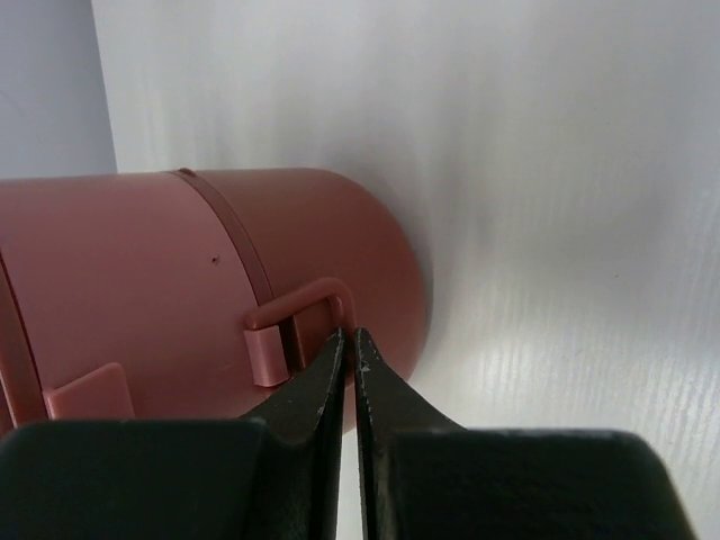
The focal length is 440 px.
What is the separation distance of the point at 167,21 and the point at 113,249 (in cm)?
33.7

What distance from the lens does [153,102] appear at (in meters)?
0.42

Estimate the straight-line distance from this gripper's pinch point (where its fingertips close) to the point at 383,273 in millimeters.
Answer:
44

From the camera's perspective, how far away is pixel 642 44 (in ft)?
0.45

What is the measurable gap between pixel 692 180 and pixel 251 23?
0.26 m

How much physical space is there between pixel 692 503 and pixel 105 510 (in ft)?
0.63

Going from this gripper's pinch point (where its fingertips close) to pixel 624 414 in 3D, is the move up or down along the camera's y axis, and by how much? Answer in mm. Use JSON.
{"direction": "down", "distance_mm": 32}

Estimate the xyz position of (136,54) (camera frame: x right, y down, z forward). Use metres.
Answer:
(-0.218, -0.214, 0.425)

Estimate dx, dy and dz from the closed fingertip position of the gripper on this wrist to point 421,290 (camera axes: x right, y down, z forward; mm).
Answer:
(33, -12, 64)

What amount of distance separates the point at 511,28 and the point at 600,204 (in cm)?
7.4

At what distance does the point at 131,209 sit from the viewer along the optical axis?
0.413ft

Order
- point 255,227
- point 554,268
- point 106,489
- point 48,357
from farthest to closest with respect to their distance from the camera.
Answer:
1. point 554,268
2. point 255,227
3. point 48,357
4. point 106,489

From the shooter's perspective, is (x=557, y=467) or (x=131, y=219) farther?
(x=131, y=219)

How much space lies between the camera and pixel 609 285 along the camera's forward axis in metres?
0.16

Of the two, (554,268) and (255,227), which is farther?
(554,268)

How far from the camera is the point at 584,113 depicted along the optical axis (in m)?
0.15

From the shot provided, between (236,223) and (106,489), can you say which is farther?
(236,223)

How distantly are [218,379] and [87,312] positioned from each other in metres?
0.04

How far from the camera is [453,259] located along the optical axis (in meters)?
0.20

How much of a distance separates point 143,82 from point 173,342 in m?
0.41

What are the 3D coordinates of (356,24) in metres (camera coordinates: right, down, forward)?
(-0.002, -0.124, 0.218)

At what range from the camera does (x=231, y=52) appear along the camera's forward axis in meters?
0.30

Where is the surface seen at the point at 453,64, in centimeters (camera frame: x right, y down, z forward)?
(4.0, -8.8, 18.5)

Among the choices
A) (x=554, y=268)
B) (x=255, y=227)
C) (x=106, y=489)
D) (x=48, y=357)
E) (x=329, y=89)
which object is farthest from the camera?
(x=329, y=89)

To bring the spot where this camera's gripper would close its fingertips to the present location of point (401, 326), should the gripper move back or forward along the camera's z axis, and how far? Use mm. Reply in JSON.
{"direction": "forward", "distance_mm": 47}

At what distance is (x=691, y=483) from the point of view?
0.15 meters

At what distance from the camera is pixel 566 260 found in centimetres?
16.7
